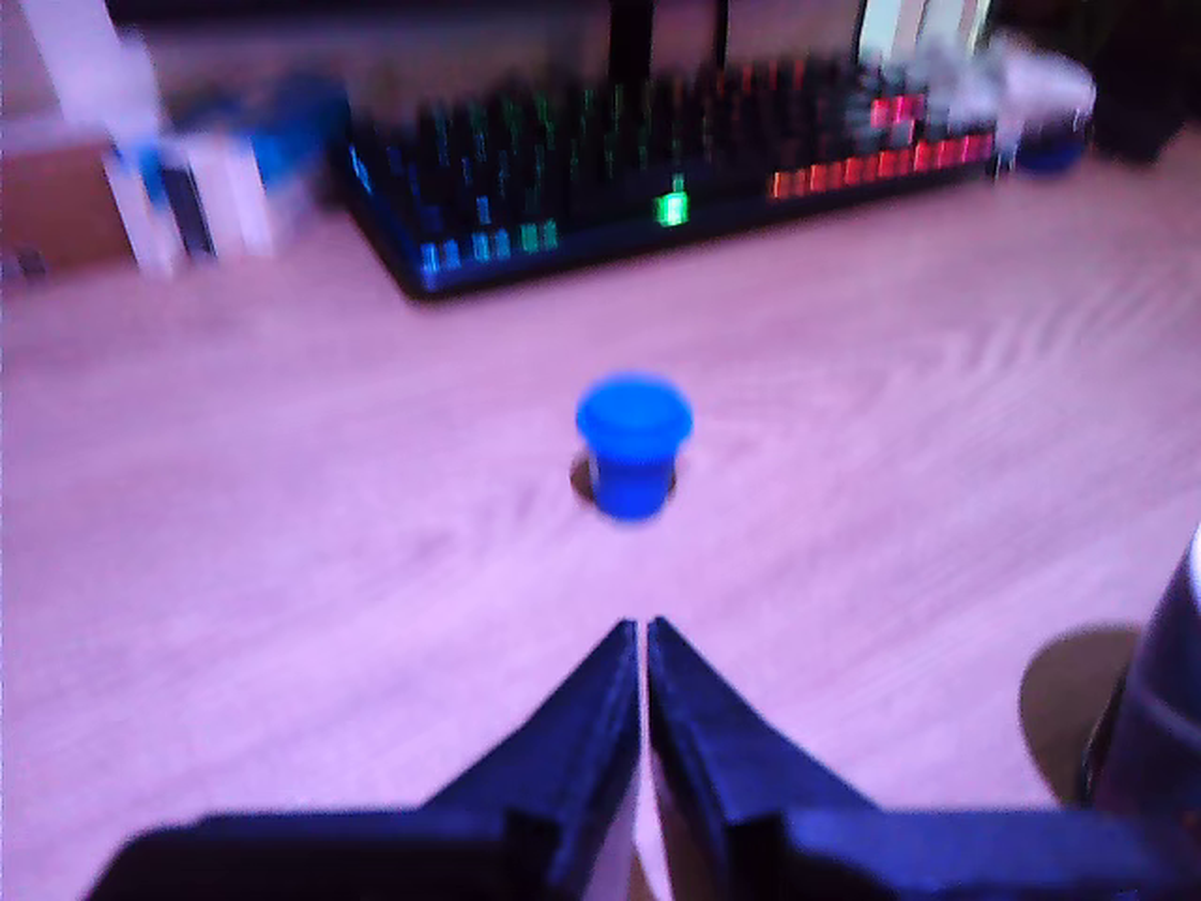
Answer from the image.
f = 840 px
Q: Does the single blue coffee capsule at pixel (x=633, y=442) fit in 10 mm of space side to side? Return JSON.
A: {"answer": false}
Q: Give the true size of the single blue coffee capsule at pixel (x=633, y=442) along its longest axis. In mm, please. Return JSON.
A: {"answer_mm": 48}
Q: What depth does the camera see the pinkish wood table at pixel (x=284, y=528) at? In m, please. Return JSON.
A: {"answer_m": 0.276}
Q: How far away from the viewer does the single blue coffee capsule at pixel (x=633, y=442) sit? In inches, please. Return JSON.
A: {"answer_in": 9.9}
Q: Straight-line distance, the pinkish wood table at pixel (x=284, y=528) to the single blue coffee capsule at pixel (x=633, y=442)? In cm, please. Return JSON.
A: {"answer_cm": 11.8}
